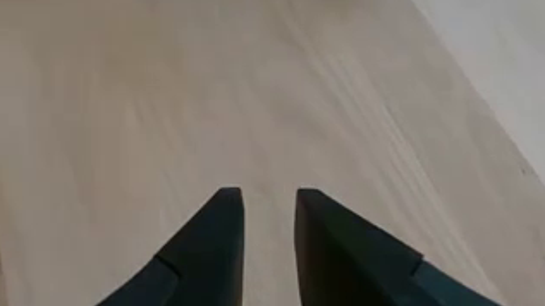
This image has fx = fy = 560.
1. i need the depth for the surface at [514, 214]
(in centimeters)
20.6 cm
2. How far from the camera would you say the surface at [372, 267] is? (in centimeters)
7.5 cm
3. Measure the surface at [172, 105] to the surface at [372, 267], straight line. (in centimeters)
11.9 cm
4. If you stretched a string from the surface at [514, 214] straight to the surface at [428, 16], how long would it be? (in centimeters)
9.6 cm
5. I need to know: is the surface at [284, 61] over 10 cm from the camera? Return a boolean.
True
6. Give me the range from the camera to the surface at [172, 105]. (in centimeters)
18.0 cm
